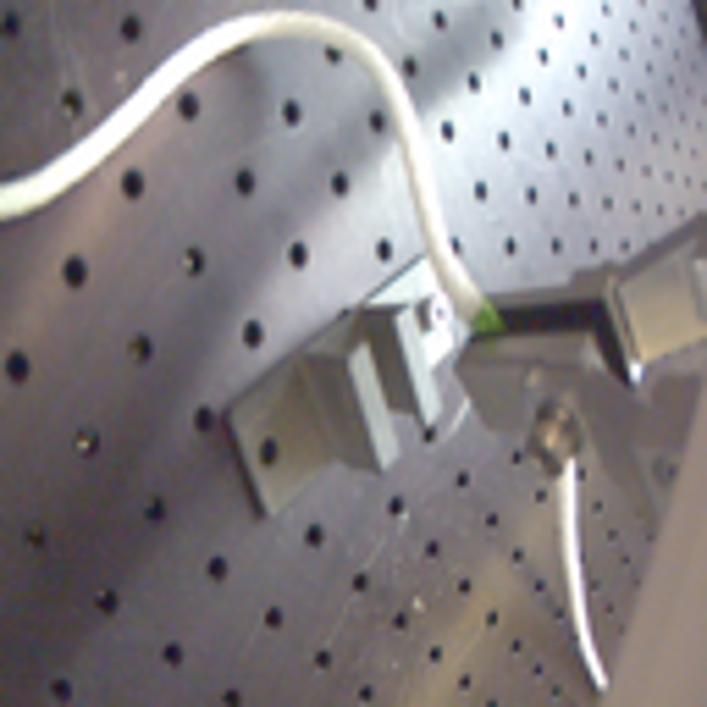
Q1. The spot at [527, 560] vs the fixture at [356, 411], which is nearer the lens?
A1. fixture at [356, 411]

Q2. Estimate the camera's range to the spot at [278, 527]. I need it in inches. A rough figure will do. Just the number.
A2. 7

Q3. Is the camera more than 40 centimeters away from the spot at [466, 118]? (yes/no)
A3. no

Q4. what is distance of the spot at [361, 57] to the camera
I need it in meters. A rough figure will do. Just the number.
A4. 0.17

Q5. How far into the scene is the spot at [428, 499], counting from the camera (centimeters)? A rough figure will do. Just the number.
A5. 22

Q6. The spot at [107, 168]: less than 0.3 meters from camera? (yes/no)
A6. yes

